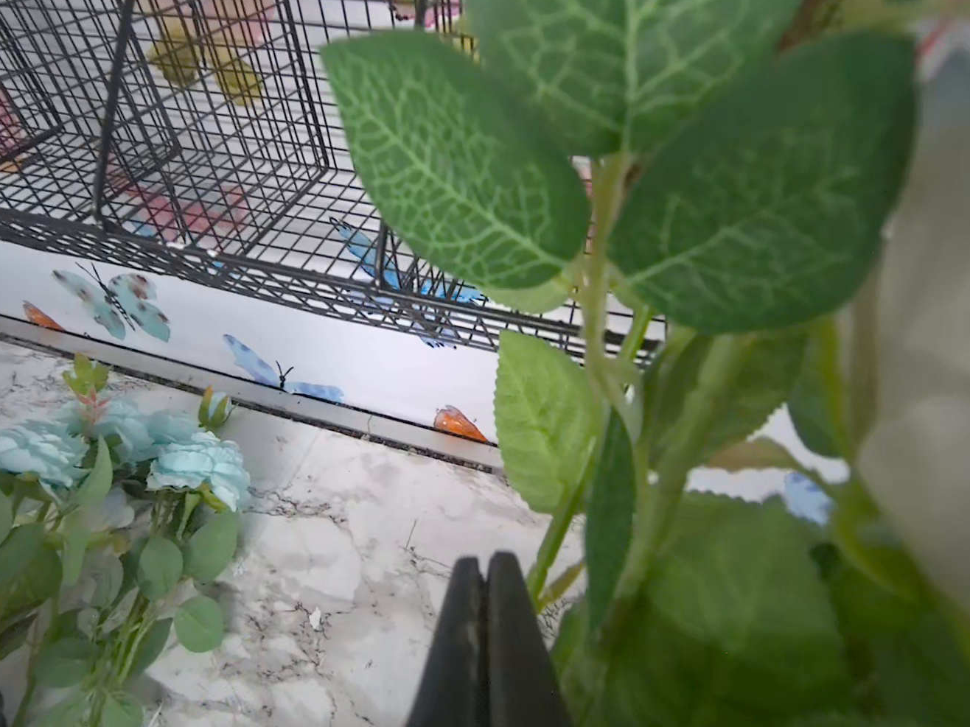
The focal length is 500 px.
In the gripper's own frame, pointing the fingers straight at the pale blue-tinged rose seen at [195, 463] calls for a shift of 21.9 centimeters to the left and 18.9 centimeters down.
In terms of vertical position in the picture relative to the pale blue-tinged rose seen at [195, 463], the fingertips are further down.
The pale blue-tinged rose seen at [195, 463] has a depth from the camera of 38.8 centimeters.
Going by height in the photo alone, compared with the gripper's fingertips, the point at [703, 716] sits lower.
